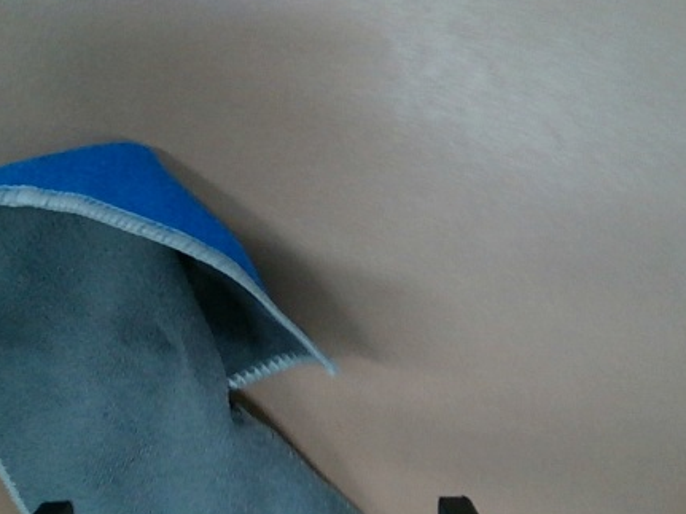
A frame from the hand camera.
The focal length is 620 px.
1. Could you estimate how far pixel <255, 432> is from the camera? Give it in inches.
Approx. 9.8 in.
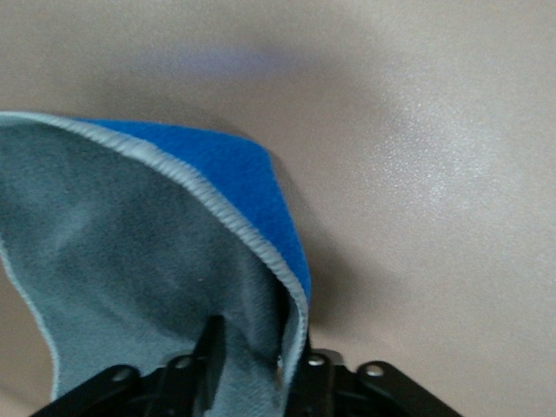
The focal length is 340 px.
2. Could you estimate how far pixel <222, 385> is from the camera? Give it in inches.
Approx. 5.7 in.
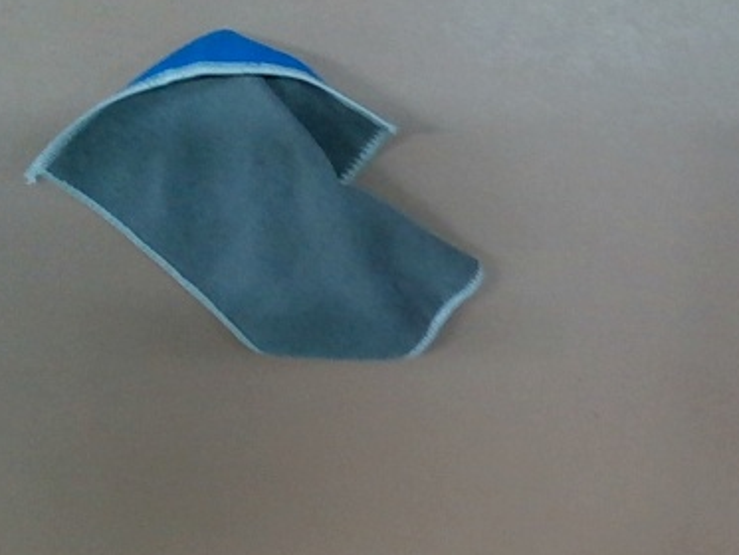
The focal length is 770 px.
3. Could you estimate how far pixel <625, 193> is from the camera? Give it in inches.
Approx. 17.4 in.
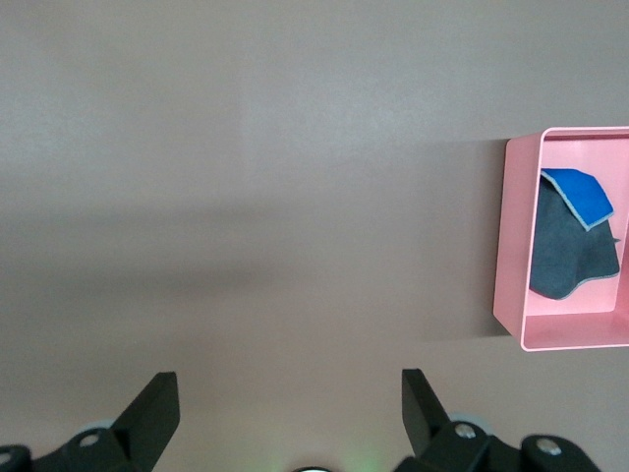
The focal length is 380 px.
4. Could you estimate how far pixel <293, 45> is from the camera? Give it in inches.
Approx. 21.6 in.
